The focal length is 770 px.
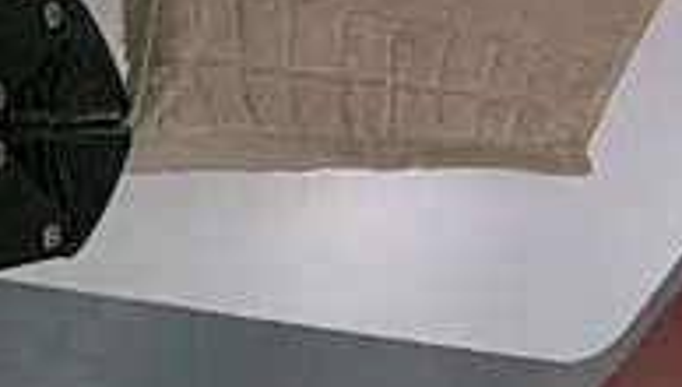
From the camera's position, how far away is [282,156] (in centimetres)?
35.2

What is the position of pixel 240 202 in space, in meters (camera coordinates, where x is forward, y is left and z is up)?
(0.375, 0.048, -0.004)

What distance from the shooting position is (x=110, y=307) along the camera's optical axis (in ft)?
4.722

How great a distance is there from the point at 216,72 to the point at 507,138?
172 mm

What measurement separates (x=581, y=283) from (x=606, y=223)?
0.049 meters

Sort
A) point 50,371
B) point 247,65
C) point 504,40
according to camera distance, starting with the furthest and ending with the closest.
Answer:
point 50,371 > point 504,40 > point 247,65

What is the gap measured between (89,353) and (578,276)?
3.881ft

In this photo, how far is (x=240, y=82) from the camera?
328mm

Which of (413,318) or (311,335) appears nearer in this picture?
(413,318)

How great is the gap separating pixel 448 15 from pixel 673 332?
2216mm

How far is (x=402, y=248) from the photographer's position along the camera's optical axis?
1.423ft

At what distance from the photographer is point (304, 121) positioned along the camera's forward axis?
0.351m

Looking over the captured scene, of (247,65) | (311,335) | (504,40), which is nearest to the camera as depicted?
(247,65)

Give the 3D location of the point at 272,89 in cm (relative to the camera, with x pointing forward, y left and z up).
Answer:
(33.6, 3.0, 4.6)

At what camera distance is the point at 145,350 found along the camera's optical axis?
1.534 m

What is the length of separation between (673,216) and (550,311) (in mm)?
106

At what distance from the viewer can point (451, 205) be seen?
1.407ft

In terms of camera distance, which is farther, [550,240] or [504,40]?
[550,240]

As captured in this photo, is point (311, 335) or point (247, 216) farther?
point (311, 335)

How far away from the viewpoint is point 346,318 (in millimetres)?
449

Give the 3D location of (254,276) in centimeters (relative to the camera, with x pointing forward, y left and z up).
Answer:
(40.5, 4.4, -4.2)

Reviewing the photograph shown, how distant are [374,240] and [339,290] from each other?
0.116 ft

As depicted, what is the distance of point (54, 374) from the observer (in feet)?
4.851
